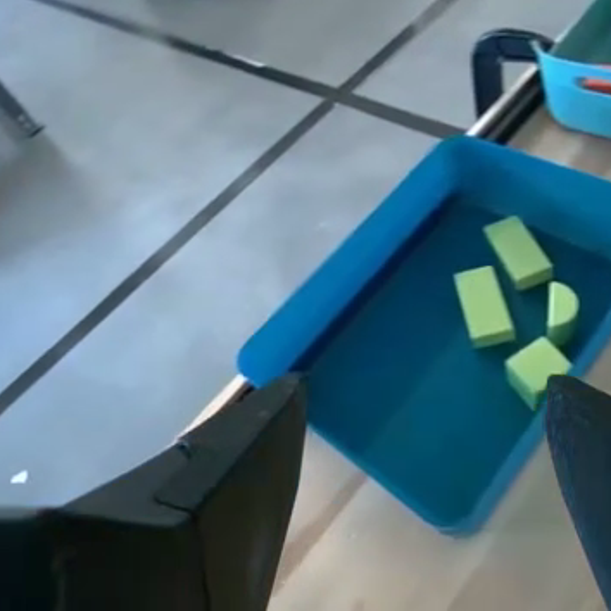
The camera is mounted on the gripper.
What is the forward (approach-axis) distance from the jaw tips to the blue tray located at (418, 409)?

25cm more.

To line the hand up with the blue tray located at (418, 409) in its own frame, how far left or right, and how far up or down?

Shift 1cm to the right and 15cm down.

